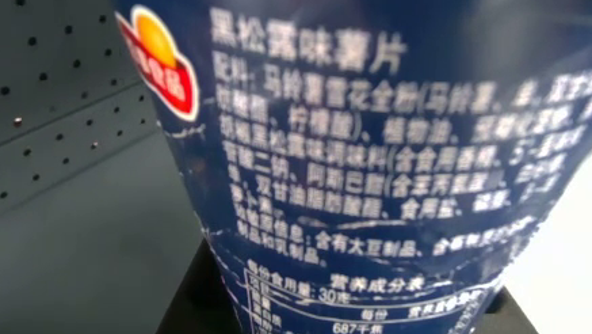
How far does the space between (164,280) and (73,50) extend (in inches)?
6.27

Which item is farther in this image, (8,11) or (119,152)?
(119,152)

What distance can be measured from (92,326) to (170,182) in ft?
0.423

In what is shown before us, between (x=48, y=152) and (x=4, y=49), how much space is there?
0.264ft

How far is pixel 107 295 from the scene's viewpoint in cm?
27.0

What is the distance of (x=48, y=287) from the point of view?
0.265m

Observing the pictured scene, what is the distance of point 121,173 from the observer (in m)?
0.348

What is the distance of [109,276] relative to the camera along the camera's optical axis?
0.280 meters

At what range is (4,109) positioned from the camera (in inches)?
10.49

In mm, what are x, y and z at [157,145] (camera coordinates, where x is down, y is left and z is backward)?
(-18, 117, -379)

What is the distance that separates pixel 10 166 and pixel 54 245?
5.8 centimetres

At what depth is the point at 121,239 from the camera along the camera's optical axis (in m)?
0.303

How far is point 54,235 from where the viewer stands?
292mm

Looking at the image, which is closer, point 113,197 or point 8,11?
point 8,11

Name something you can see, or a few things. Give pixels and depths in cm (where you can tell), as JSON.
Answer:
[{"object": "dark blue chip canister", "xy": [403, 154]}, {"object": "grey shelf deck", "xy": [37, 295], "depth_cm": 25.9}]

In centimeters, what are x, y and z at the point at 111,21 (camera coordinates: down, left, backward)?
(-9.6, 12.2, -30.1)

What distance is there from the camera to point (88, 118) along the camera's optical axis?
326mm
